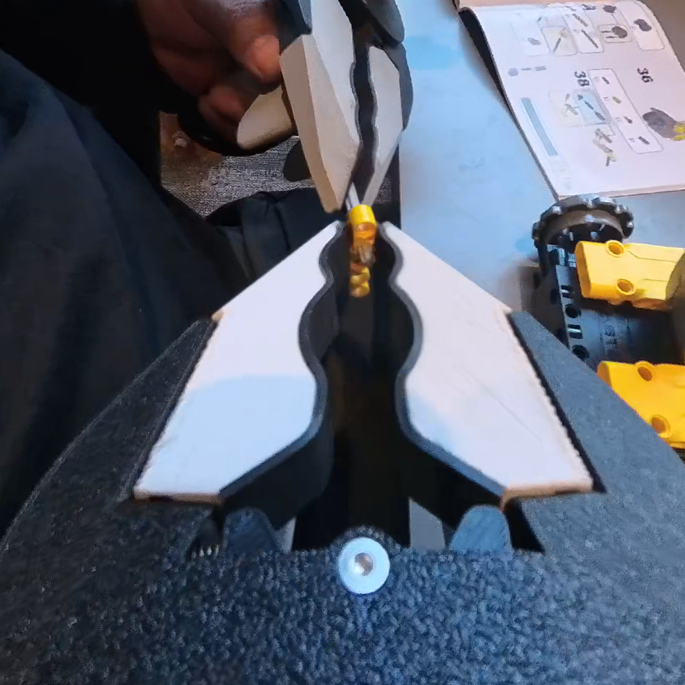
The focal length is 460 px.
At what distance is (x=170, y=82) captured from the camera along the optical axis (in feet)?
0.791

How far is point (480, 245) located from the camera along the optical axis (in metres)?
0.209

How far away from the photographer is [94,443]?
0.075 meters

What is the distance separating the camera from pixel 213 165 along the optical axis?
3.716 feet

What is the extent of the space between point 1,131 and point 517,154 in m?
0.229

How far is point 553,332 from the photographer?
165 mm

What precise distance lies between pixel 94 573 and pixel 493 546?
0.048m

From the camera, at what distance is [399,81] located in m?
0.199

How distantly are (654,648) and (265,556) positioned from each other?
0.136 feet

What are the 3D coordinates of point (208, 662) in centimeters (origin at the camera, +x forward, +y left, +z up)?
(5.0, 1.3, -3.0)

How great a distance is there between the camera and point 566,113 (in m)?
0.245

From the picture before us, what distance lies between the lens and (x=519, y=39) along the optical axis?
260mm

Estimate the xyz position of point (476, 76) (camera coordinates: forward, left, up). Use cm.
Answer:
(26.1, -8.6, 17.0)

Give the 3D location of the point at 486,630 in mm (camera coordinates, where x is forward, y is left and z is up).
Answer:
(51, -15, -29)

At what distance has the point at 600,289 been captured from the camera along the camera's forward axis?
15.5 cm

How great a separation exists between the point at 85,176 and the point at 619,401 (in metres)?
0.199
